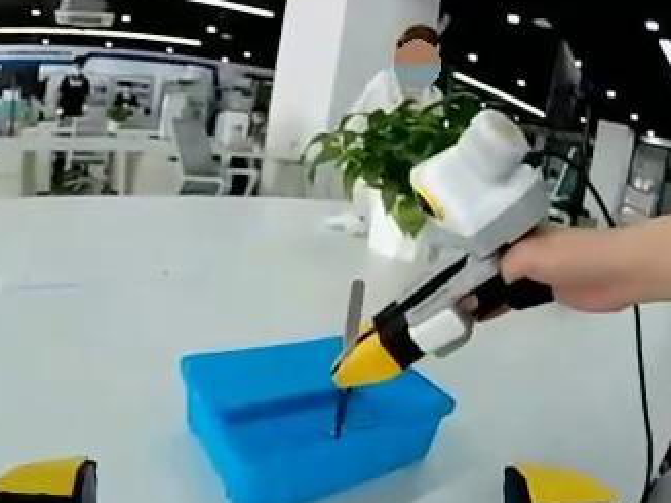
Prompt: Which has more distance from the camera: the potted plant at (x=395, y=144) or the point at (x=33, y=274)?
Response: The potted plant at (x=395, y=144) sits farther back.

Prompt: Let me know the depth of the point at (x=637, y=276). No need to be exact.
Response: Roughly 8 inches from the viewpoint.

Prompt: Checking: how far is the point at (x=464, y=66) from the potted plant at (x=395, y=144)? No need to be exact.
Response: Just about 176 inches.

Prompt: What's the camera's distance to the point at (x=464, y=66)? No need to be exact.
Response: It's 178 inches away.

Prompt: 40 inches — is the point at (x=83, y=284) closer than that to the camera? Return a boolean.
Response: true

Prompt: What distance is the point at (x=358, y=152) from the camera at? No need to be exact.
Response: I'd estimate 31 inches.

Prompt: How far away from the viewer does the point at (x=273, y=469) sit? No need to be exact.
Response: Maybe 8 inches.

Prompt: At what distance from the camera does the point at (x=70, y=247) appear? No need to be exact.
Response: The point at (x=70, y=247) sits about 24 inches away.

